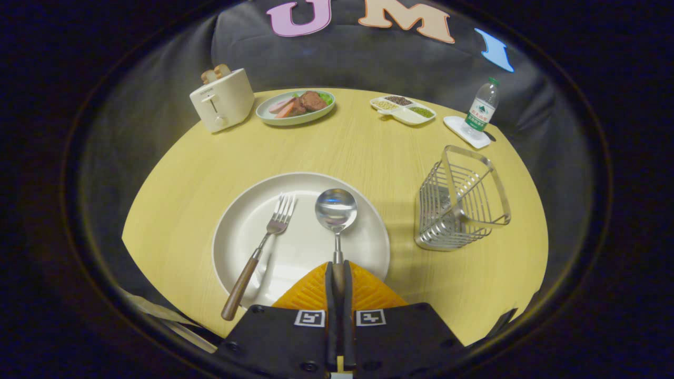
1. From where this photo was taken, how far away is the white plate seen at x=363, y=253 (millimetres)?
186
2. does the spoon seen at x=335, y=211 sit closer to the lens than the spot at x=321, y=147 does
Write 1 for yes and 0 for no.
1
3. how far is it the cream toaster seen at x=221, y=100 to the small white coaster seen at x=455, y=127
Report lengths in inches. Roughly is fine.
24
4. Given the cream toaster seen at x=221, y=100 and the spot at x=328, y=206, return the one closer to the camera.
spot at x=328, y=206
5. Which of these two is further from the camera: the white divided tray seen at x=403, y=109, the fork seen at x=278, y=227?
white divided tray
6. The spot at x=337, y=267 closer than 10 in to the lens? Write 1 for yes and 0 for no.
1
